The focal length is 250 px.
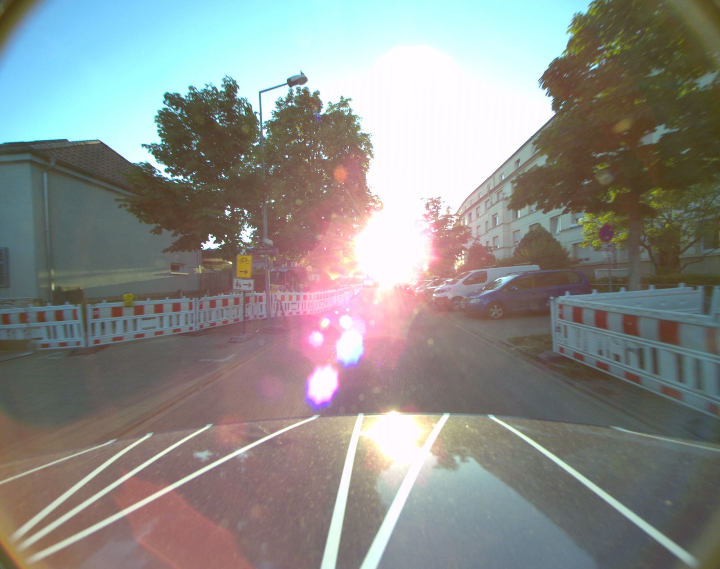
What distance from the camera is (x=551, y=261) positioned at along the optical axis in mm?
17691

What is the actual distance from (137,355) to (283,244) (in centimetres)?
1634

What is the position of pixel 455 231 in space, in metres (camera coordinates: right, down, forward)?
(6.45, -3.83, 17.29)

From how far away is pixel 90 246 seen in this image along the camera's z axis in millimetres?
10405

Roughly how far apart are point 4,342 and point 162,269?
29.1 ft

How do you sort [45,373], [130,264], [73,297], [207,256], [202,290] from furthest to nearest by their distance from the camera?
[207,256] > [202,290] > [130,264] > [73,297] > [45,373]

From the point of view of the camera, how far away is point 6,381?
4.56 m

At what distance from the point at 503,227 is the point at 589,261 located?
13501 mm

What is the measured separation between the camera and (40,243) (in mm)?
8829

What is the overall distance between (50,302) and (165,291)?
17.1ft

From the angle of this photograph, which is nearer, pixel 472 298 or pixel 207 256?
pixel 472 298

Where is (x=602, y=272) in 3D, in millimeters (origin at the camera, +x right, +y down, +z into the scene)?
(15161, -921, 15908)

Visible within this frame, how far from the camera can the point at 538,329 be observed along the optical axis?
7.23m

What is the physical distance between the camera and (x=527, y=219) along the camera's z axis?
27734 mm

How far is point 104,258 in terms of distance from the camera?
10943mm

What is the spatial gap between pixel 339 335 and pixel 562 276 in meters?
7.98

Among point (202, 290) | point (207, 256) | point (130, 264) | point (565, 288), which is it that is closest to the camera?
point (565, 288)

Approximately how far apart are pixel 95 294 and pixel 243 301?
7.33 metres

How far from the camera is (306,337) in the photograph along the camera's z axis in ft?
25.7

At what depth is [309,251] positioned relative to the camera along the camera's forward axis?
23.2m

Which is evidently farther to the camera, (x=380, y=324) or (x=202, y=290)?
(x=202, y=290)

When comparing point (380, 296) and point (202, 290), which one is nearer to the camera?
point (202, 290)

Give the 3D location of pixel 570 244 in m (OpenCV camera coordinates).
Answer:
(17.23, -3.53, 20.88)
